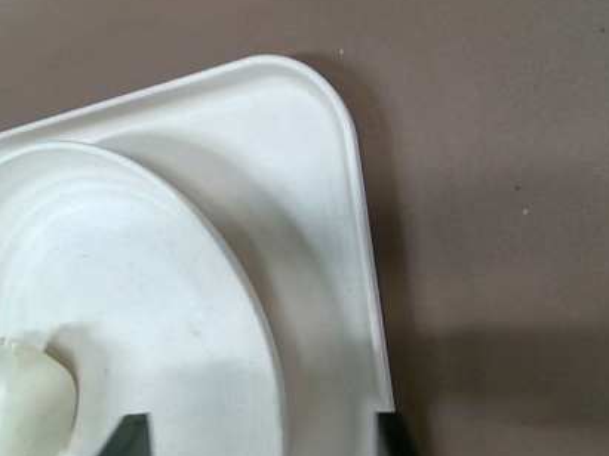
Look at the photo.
Prompt: Relative to the photo, should the tray at (297, 154) be pushed down or up so it arrives at the bun? Return JSON.
Response: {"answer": "down"}

Prompt: Is the bun to the right of the tray at (297, 154) or to the left of it, in the image? Return JSON.
Response: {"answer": "left"}

Prompt: Determine whether a 100 mm forward translation of the gripper moves the fingertips beyond the point level with the bun. Return JSON.
Response: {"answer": true}

